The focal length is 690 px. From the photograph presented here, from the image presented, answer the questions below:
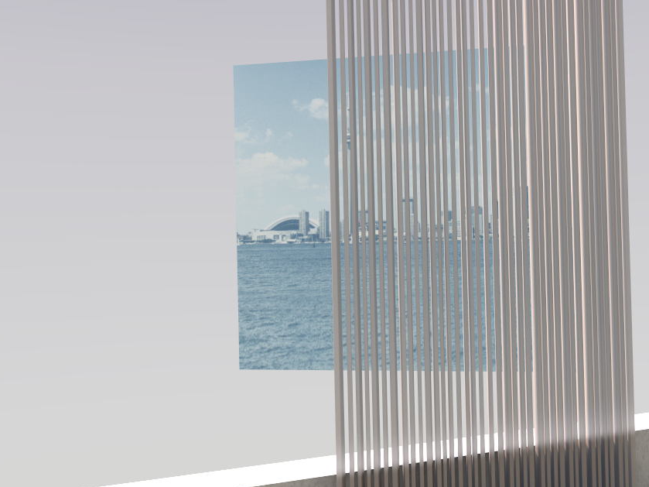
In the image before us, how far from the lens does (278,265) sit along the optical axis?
3294cm

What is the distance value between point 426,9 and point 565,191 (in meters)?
0.76

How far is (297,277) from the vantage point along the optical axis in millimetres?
32716

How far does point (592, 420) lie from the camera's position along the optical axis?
2.30 m

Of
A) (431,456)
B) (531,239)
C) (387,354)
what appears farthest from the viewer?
(387,354)

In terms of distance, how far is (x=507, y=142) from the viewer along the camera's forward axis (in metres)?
2.22

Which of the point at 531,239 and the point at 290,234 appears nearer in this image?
the point at 531,239

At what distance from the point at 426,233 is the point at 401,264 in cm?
13

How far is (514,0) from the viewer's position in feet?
7.29

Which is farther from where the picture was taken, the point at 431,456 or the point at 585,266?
the point at 585,266

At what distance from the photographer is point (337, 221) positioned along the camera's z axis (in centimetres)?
205

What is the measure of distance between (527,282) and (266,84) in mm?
31967

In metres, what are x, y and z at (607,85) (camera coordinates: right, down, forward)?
(0.99, -0.55, 2.35)

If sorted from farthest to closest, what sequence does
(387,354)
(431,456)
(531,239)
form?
1. (387,354)
2. (531,239)
3. (431,456)

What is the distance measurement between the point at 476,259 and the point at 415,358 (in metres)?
30.1

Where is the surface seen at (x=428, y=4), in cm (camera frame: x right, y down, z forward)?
(33, -75, 212)

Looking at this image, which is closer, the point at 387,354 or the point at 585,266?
the point at 585,266

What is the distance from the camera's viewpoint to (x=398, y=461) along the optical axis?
212 centimetres

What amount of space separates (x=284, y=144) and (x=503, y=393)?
31.1 metres

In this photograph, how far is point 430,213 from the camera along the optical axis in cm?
213

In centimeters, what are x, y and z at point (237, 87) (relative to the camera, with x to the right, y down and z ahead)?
(-423, -757, 3333)

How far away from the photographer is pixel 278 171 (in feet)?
108

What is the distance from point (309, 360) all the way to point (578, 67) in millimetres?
30947
